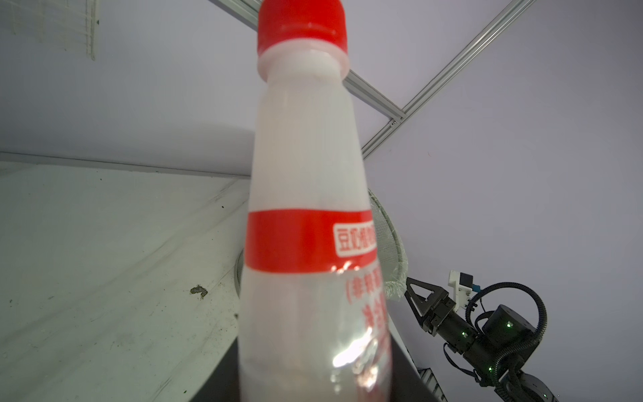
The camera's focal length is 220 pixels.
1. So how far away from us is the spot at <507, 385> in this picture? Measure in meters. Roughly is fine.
~0.39m.
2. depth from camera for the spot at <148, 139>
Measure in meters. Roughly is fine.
~0.48m.
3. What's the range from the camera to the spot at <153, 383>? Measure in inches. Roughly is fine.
~13in.
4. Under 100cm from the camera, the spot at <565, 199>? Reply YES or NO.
YES.
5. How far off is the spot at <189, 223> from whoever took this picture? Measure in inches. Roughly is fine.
~20in.
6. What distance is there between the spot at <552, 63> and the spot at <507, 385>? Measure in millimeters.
~704mm.
